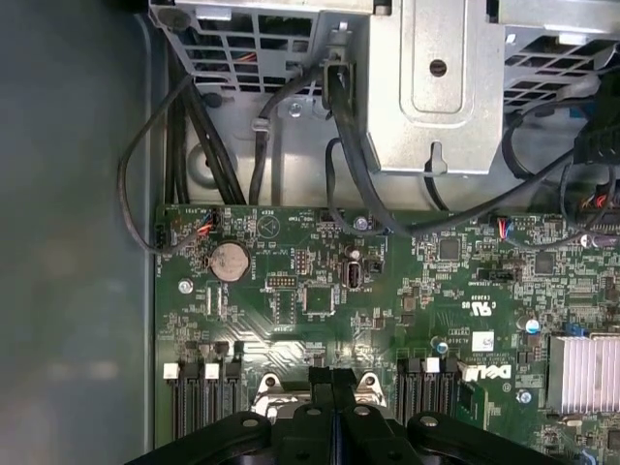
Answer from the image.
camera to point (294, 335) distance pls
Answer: Depth: 21.5 cm.
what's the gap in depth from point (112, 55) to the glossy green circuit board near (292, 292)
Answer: By about 5.8 cm.
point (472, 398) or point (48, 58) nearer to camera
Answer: It's point (48, 58).
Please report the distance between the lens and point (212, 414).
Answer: It's 20.7 cm away.
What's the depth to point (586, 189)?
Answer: Depth: 22.6 cm.
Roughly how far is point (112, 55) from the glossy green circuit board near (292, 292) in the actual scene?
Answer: 14.0 cm
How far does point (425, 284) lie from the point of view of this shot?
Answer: The depth is 22.0 cm.
